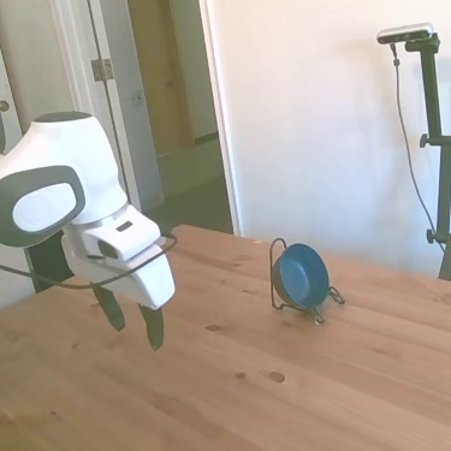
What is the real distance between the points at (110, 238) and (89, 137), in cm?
12.5
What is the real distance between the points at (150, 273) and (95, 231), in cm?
8.6
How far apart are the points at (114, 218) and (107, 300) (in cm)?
17.4
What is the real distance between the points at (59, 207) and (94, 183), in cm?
5.7
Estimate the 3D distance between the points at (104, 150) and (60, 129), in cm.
5.8
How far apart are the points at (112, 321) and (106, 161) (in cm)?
27.5
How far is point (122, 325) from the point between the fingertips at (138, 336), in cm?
4.0
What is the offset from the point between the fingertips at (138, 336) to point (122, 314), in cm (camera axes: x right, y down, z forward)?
-3.1, -2.6, 2.2
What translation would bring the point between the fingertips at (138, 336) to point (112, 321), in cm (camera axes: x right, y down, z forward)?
-4.2, -1.9, 0.9
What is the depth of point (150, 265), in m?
0.590
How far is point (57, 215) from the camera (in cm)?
53.0
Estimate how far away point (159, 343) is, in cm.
67.9
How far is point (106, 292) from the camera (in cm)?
70.5
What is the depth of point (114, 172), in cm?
60.0
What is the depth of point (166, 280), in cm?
60.7
